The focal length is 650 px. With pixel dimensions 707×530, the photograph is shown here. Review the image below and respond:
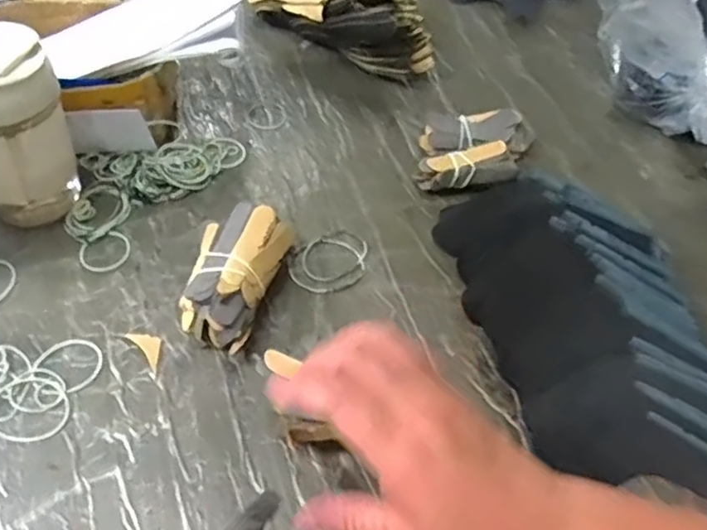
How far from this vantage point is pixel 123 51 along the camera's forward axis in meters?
0.540

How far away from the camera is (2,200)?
489mm

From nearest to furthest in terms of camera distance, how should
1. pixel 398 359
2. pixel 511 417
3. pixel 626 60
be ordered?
pixel 398 359 → pixel 511 417 → pixel 626 60

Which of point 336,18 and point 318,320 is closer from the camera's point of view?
point 318,320

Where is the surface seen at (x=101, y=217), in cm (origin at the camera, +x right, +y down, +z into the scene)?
(-21.9, -4.1, 53.5)

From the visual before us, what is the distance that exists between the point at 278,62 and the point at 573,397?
43.9cm

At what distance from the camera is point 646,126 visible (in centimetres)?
69.1

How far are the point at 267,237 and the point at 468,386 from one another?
18.0 centimetres

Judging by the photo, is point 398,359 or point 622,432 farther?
point 622,432

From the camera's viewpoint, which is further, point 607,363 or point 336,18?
point 336,18

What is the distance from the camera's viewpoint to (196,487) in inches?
16.62

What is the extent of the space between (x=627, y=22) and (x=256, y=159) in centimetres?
35.7

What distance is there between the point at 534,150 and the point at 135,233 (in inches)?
15.17

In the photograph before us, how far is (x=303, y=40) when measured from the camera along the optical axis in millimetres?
721

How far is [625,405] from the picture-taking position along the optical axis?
1.627 ft

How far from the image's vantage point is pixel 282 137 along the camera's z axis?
24.58 inches

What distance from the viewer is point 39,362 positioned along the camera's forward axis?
17.76 inches

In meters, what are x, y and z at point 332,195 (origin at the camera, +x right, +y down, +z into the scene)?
(-0.021, -0.065, 0.588)

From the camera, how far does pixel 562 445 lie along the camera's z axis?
19.29 inches

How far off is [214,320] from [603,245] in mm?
306

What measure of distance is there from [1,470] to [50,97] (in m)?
0.264

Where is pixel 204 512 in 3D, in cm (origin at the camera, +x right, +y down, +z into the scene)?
(-9.5, 15.2, 41.4)

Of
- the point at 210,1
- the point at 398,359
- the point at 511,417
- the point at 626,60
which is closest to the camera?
the point at 398,359
